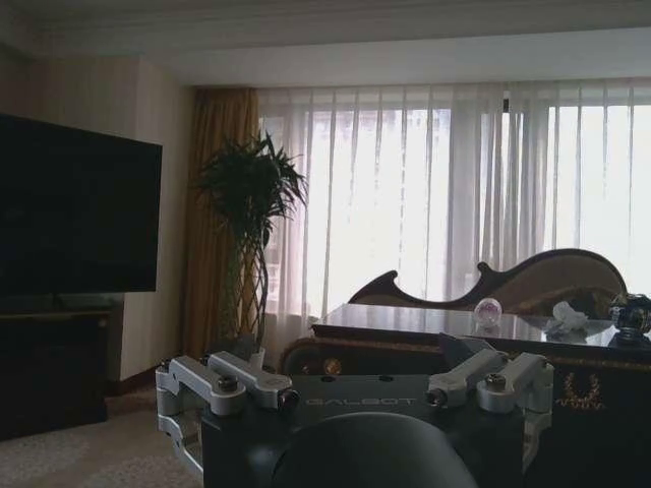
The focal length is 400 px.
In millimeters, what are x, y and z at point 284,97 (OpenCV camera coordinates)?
(-357, -1270, 3332)

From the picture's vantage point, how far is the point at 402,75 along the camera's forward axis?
2862mm

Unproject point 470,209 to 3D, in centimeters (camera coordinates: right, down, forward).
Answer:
(109.8, -30.0, 306.0)

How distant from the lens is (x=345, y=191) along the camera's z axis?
3.225 meters

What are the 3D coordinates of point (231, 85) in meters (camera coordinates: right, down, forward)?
(-0.777, -1.327, 3.236)

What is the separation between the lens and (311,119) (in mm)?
3292

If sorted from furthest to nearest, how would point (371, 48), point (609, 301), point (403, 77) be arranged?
1. point (403, 77)
2. point (371, 48)
3. point (609, 301)

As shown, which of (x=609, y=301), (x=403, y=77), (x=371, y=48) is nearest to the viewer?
(x=609, y=301)

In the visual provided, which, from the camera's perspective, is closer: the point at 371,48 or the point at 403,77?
the point at 371,48

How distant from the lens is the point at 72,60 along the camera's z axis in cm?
268.0

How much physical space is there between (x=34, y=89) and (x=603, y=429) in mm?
3543

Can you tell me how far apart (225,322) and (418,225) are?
1.648 metres

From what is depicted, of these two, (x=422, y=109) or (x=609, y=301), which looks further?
(x=422, y=109)

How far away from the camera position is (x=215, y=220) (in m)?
3.209

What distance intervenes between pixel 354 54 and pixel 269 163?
2.930ft

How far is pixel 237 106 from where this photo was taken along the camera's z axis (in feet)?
10.648

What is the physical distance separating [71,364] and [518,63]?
10.565 ft

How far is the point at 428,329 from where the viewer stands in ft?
3.306

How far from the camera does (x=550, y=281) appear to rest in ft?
7.634

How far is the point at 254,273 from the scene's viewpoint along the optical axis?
3318mm

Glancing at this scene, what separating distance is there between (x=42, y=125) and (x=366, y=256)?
2240 mm

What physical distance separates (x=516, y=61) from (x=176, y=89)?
240.2 centimetres

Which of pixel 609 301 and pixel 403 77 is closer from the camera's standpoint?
pixel 609 301
